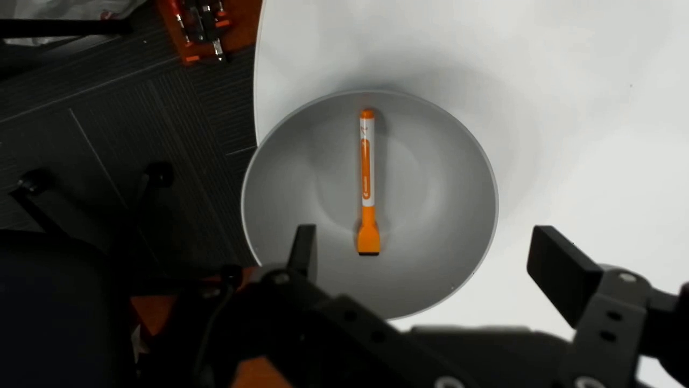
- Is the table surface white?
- Yes, it's white.
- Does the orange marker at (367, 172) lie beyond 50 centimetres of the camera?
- No
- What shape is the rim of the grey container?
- Round
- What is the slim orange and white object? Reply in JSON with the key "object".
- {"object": "marker"}
